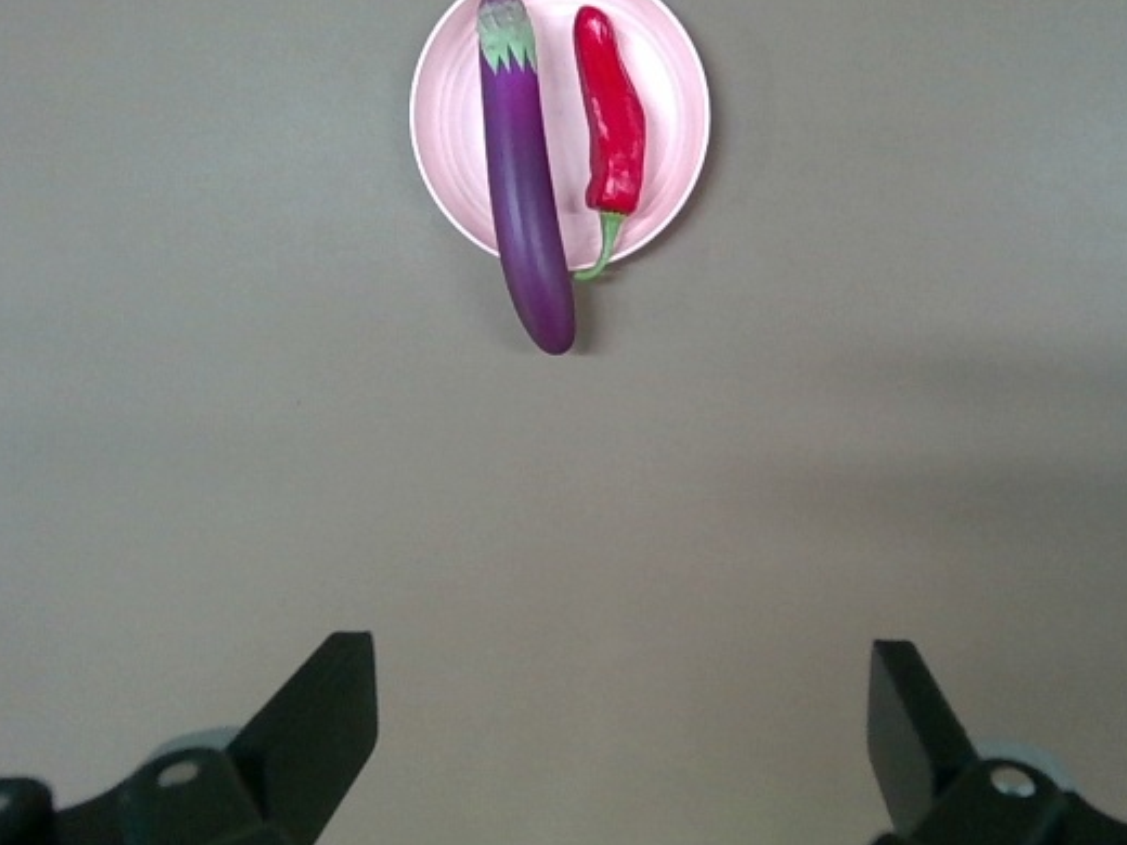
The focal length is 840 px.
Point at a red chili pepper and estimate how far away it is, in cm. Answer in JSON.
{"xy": [612, 113], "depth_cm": 54.0}
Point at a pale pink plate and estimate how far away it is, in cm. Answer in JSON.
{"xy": [666, 81], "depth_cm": 55.5}
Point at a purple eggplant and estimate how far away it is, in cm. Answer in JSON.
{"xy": [527, 167], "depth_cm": 52.4}
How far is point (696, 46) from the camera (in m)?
0.563
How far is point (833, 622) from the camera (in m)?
0.611
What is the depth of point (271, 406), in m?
0.613
